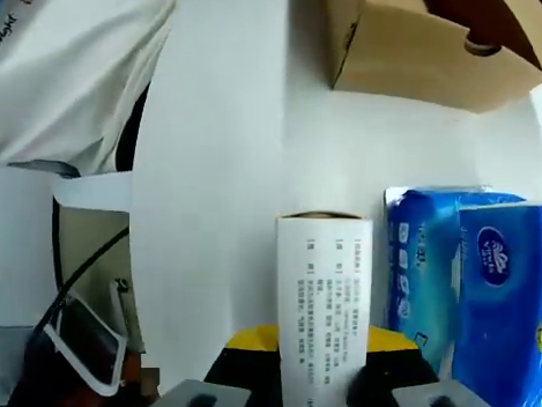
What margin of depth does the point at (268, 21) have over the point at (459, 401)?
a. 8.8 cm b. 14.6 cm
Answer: b
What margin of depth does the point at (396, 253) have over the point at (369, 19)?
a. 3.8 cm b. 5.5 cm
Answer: b
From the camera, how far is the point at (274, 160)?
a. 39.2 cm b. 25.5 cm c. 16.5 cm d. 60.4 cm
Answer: c
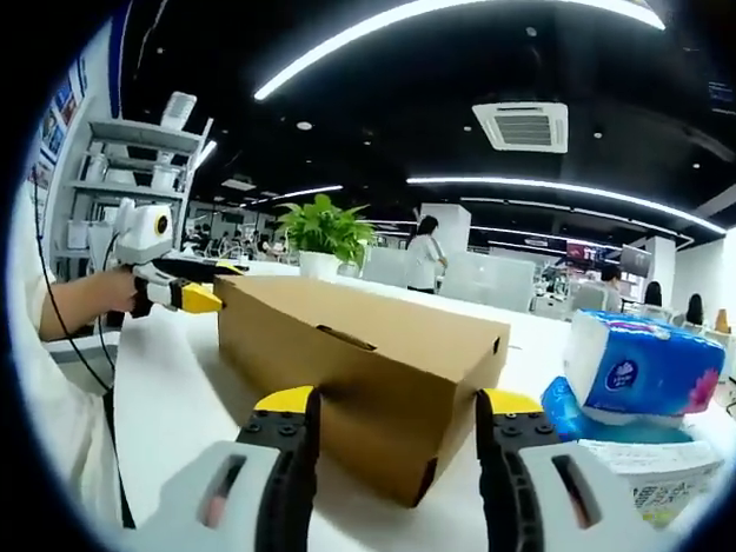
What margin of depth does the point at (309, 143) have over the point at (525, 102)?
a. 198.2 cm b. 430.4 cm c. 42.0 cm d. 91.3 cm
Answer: a
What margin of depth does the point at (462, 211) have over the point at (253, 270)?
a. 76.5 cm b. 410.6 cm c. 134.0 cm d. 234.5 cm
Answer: b
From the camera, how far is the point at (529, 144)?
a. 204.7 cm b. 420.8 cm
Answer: a
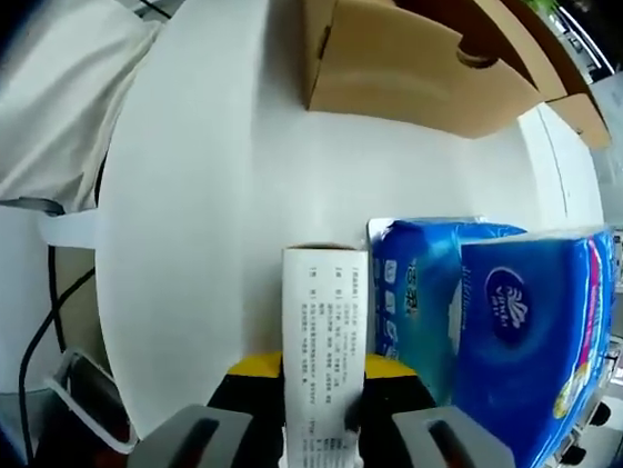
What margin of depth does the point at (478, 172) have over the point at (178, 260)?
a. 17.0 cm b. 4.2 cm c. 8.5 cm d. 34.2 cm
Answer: b
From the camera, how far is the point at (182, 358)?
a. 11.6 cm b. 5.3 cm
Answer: a
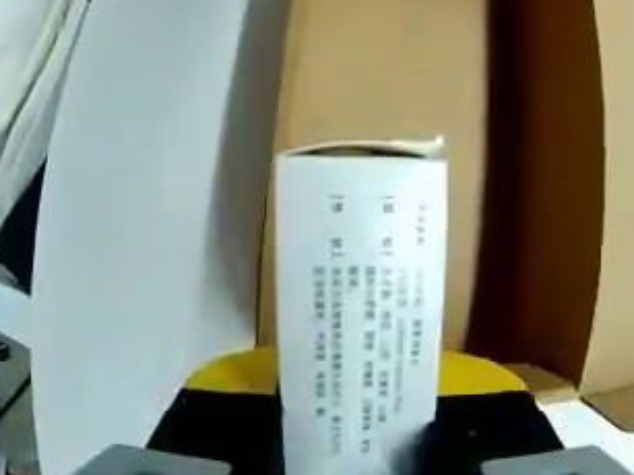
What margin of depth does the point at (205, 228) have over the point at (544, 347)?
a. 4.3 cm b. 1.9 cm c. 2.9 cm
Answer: a
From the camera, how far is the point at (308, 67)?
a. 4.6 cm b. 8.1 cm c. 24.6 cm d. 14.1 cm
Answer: c
